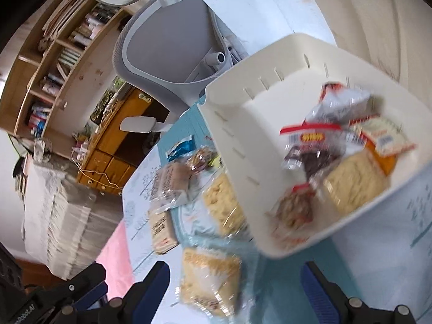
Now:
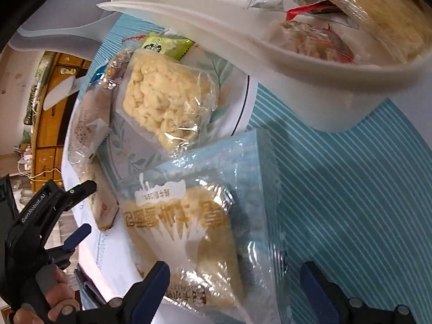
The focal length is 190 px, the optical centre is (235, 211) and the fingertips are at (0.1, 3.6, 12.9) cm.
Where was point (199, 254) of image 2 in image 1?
[220, 286]
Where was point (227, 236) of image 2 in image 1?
[236, 281]
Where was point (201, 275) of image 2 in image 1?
[218, 295]
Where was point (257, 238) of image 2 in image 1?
[249, 286]
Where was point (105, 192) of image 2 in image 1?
[170, 232]
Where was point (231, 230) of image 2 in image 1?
[239, 279]
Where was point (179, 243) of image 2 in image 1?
[213, 278]
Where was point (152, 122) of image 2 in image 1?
[217, 217]
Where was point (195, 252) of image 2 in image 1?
[219, 284]
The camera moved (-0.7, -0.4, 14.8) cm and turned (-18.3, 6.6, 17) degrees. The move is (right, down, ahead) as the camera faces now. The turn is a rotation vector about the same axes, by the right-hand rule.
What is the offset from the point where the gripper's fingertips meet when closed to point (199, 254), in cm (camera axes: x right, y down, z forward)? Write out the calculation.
Match in image 1: (220, 286)
Lens distortion: too large to triangulate
Depth by eye ≈ 12.1 cm
Right of the camera = (x − centre x) × depth ÷ focal length = (199 − 235) × 12.1 ÷ 190 = -2.3 cm
Down from the camera = (y − centre y) × depth ÷ focal length = (254 − 211) × 12.1 ÷ 190 = 2.7 cm
Offset = (right, down, depth) − fingertips = (-2.3, 2.7, 12.1) − (0.1, 3.6, 12.9) = (-2.4, -0.9, -0.8) cm
Between the fingers? maybe
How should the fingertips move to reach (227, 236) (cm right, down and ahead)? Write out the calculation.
Match in image 1: (236, 281)
Lens distortion: too large to triangulate
Depth by eye ≈ 11.7 cm
Right of the camera = (x − centre x) × depth ÷ focal length = (227 − 235) × 11.7 ÷ 190 = -0.5 cm
Down from the camera = (y − centre y) × depth ÷ focal length = (236 − 211) × 11.7 ÷ 190 = 1.5 cm
Offset = (right, down, depth) − fingertips = (-0.5, 1.5, 11.7) − (0.1, 3.6, 12.9) = (-0.6, -2.1, -1.2) cm
Between the fingers? no
